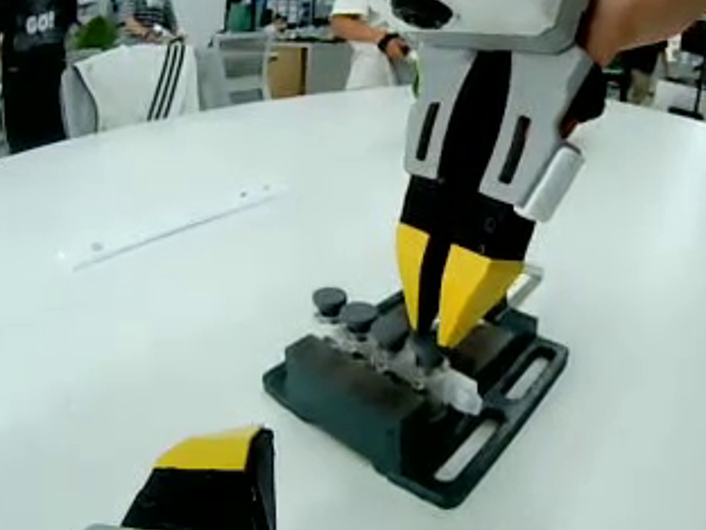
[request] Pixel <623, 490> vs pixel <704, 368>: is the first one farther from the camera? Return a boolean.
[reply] False
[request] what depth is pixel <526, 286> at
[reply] 378 millimetres
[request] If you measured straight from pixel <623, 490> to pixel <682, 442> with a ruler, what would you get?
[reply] 56 millimetres
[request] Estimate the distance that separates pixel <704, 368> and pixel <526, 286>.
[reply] 161 millimetres
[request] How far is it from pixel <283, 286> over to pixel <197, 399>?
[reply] 138 millimetres
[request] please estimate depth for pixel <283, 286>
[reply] 394 millimetres
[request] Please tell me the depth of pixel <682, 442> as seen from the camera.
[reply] 215 millimetres
